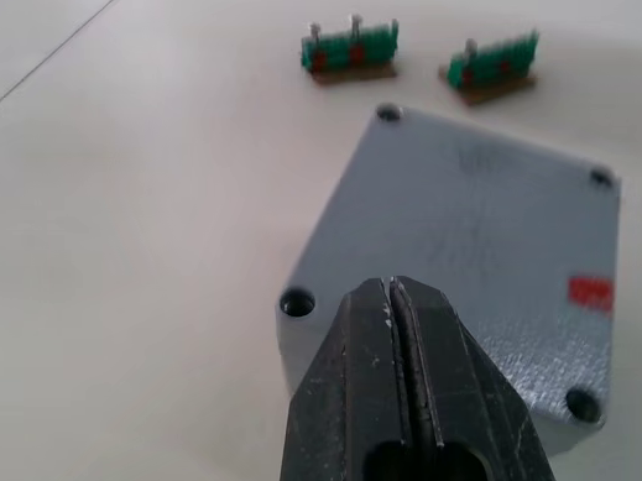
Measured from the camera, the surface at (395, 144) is 0.129 meters away.
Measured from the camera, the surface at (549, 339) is 0.096 meters away.
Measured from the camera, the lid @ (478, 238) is 0.111 meters away.
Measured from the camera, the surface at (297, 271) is 0.106 meters away.
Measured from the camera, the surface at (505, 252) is 0.109 meters away.
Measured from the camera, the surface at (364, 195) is 0.119 meters away.
